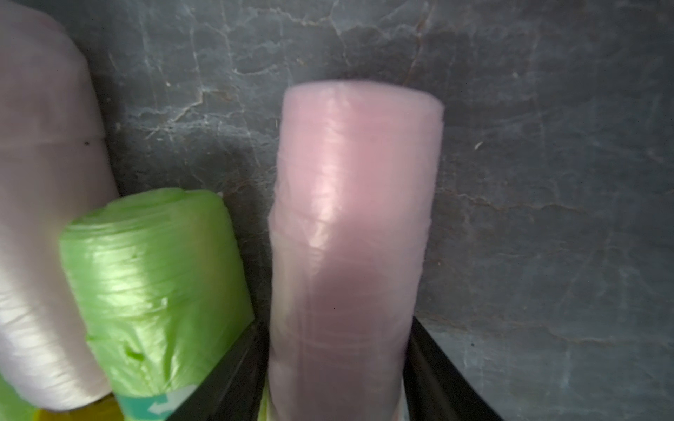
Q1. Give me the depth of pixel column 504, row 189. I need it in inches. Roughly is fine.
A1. approximately 4 in

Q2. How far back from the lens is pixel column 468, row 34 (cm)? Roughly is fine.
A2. approximately 8 cm

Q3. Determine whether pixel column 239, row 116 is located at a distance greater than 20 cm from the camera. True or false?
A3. false

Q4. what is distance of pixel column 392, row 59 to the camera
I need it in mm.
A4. approximately 88 mm

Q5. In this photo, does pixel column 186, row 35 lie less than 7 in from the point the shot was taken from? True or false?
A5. true

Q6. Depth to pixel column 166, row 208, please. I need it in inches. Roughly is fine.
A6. approximately 3 in

